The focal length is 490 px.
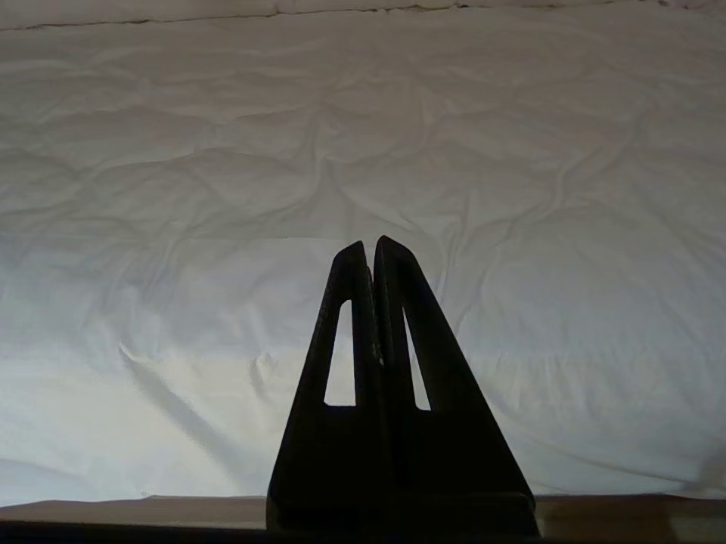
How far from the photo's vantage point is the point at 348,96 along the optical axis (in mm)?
782

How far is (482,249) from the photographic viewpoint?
0.516 metres

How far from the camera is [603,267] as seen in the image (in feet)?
1.644

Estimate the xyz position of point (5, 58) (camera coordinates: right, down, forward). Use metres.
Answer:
(-0.667, -0.400, 0.872)

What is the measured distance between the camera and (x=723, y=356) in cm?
45.8

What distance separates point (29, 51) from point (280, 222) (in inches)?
29.56

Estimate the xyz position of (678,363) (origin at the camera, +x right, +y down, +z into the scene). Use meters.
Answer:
(0.284, 0.082, 0.458)

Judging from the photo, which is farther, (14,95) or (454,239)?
(14,95)

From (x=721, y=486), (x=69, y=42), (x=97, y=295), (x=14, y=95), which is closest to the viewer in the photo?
(x=97, y=295)

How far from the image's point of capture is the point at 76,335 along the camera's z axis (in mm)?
440

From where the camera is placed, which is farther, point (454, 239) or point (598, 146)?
point (598, 146)

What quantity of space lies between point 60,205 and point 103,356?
219 millimetres

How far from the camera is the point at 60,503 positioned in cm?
56.4

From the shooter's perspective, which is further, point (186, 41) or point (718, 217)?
point (186, 41)

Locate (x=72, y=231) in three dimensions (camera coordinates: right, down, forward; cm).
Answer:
(-31.5, -4.4, 51.1)

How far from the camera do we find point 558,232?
1.759 feet

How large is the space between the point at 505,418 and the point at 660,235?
0.848 feet

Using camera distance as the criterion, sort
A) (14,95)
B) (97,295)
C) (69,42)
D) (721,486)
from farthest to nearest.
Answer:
(69,42)
(14,95)
(721,486)
(97,295)

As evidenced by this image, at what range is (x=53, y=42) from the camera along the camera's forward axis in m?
0.932

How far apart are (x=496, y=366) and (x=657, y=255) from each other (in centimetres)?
21.1

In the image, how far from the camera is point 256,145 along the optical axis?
0.660 m

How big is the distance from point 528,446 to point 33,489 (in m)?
0.559

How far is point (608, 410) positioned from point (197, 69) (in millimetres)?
811
